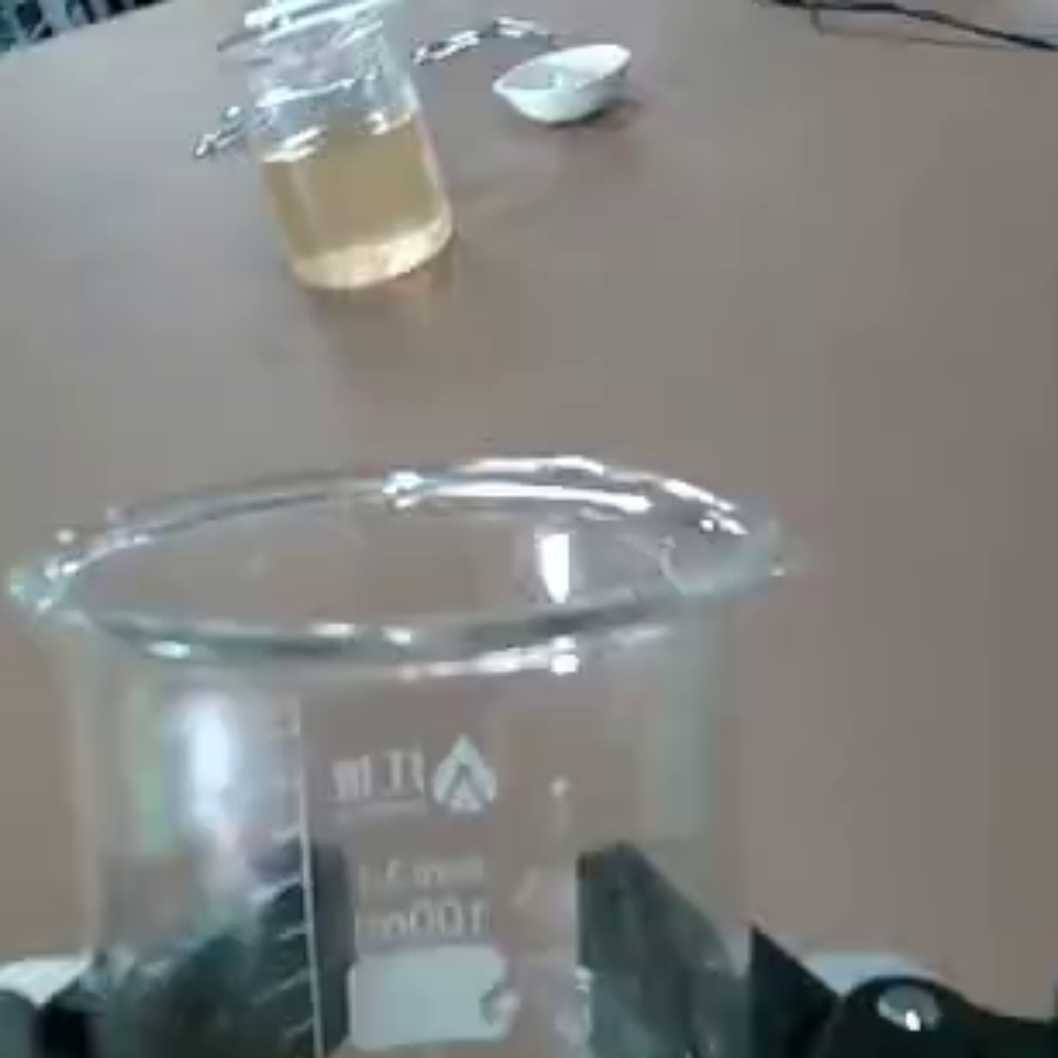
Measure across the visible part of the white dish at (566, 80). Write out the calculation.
True size ≈ 6.0 cm
Edge pixels: (503, 98), (624, 74)
Apparent size = √((624 - 503)² + (98 - 74)²) = 123 px
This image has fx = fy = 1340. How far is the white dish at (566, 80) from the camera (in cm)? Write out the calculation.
Distance = focal length · true size / apparent size = 1340 · 6.0 / 123 = 65.4 cm
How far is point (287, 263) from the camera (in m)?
0.59
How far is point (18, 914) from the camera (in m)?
0.27
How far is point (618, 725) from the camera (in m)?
0.10
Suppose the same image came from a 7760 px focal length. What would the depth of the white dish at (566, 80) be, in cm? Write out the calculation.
Distance = focal length · true size / apparent size = 7760 · 6.0 / 123 = 378.5 cm
